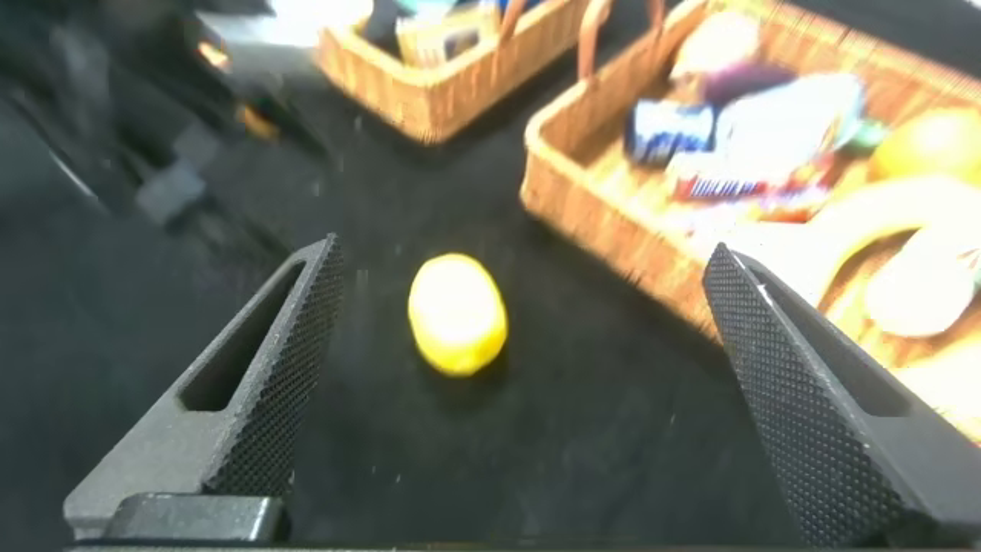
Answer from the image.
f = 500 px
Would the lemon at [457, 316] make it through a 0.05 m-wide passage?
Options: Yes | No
No
